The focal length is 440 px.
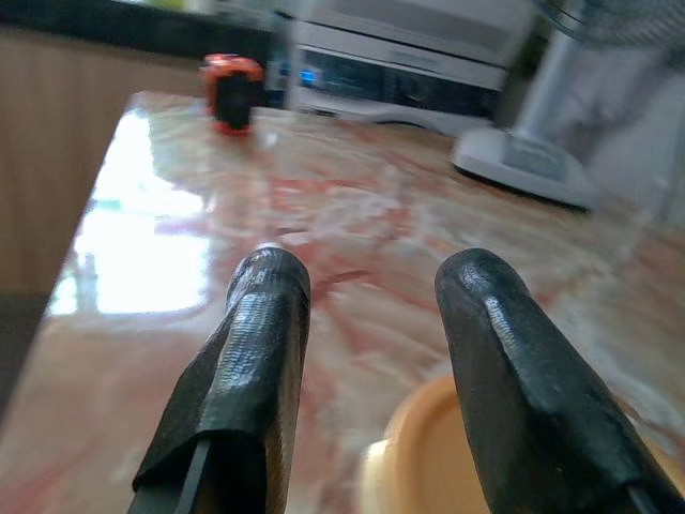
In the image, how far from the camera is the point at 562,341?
2.68 inches

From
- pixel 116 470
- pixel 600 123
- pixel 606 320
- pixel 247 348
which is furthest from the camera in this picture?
pixel 600 123

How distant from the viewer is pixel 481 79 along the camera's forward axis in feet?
3.354

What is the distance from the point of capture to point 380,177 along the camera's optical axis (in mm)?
563

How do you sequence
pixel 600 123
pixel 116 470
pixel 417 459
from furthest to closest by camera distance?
pixel 600 123 → pixel 116 470 → pixel 417 459

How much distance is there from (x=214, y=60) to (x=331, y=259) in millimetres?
371

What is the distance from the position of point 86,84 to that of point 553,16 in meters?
0.918

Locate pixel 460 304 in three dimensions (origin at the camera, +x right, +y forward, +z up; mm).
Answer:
(24, 90, -10)

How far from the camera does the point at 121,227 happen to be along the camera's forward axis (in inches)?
12.56

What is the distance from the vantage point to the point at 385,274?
0.349m

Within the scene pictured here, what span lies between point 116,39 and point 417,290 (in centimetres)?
91.6

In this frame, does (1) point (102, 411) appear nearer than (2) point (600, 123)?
Yes

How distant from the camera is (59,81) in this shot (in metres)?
0.922

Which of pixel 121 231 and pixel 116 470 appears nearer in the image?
pixel 116 470

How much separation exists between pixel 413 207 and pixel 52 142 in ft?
3.007

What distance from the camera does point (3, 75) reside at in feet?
2.934

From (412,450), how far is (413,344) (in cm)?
13.9

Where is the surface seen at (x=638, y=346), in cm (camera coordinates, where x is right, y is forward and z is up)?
(23.4, 34.6, -7.2)

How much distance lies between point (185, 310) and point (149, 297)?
0.024m

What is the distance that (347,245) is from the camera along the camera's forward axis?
37.6 centimetres

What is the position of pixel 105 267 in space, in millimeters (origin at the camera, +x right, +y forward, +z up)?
(-153, 275, -7)

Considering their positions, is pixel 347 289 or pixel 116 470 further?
pixel 347 289

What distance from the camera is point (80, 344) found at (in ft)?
0.714
